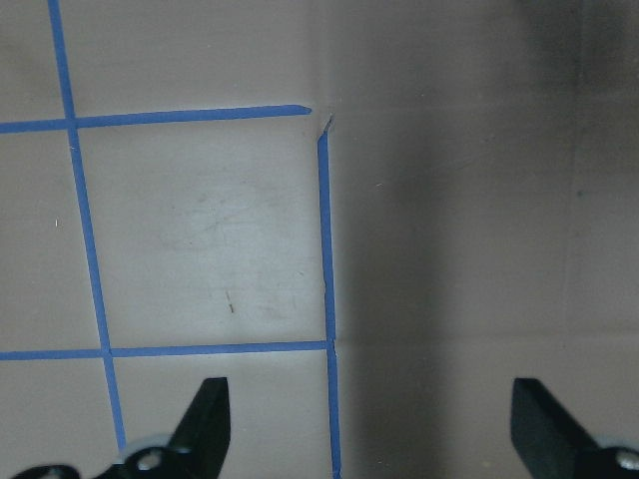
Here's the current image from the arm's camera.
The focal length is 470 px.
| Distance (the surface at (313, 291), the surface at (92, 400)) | 27.2 centimeters |
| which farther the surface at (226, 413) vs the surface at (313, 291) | the surface at (313, 291) |
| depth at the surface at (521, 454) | 12.5 centimeters |
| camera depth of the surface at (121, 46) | 42.5 centimeters |
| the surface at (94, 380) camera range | 50.1 centimeters |
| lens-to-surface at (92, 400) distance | 50.6 centimeters |
